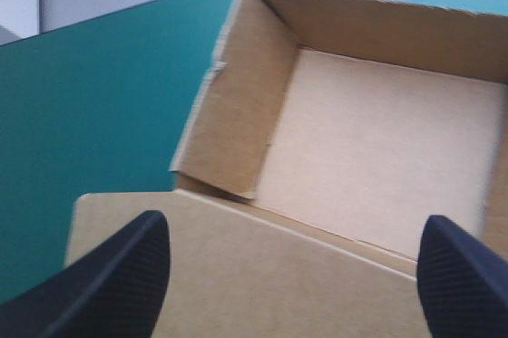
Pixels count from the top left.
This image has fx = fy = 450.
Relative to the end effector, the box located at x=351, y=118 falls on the right.
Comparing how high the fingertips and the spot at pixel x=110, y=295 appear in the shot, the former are higher.
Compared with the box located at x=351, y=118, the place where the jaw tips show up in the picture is lower.
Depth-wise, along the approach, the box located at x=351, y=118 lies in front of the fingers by 12.3 in.
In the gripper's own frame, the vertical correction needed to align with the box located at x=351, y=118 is 3.0 in down.
